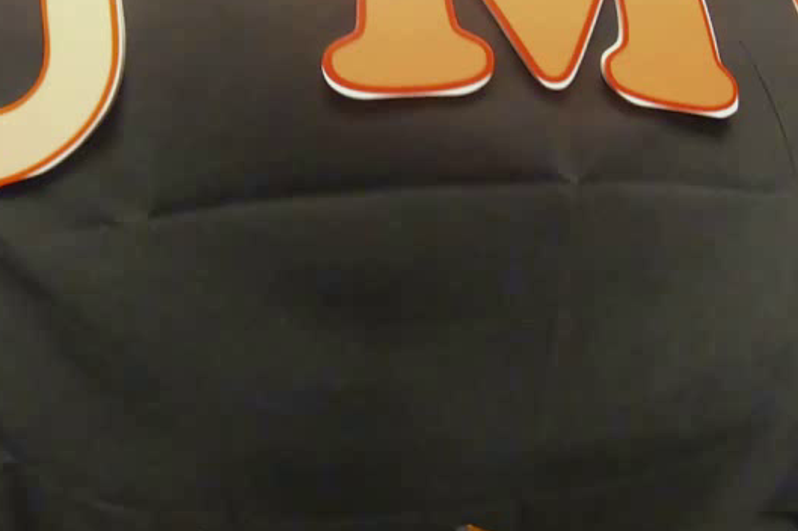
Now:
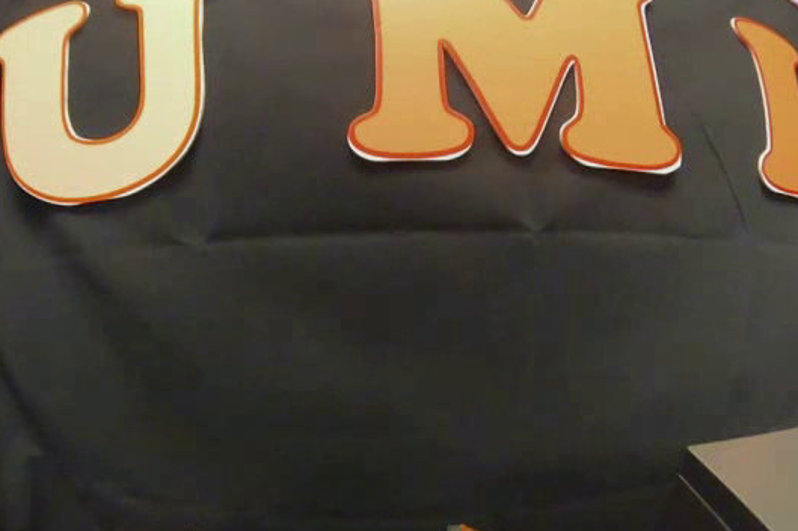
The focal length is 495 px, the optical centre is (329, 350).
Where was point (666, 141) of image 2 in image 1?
[721, 79]
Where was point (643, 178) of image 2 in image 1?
[697, 121]
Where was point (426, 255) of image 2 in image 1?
[435, 218]
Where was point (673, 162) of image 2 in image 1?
[729, 103]
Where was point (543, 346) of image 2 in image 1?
[579, 323]
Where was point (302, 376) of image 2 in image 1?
[288, 372]
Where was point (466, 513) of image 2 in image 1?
[487, 504]
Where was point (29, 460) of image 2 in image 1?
[2, 471]
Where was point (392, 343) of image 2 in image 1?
[397, 328]
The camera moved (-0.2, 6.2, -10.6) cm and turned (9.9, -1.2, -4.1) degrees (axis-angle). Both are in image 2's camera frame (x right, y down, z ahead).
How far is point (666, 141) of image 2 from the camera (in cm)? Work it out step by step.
In image 1: (721, 79)
Lens distortion: too large to triangulate
Depth ≈ 41.1 cm
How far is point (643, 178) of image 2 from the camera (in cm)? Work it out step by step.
In image 1: (697, 121)
Lens distortion: too large to triangulate
Depth ≈ 42.9 cm
